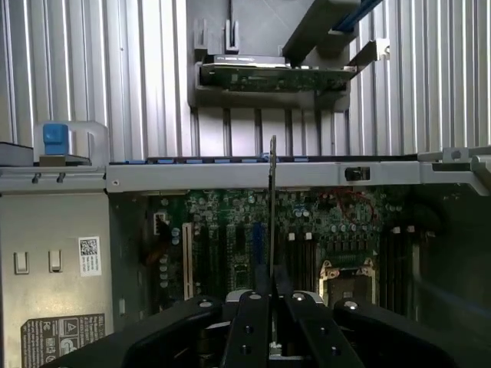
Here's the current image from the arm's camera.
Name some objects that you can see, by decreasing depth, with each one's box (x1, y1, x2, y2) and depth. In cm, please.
1. green circuit board: [149, 187, 405, 302]; 35.6 cm
2. green circuit board: [200, 64, 357, 92]; 31.9 cm

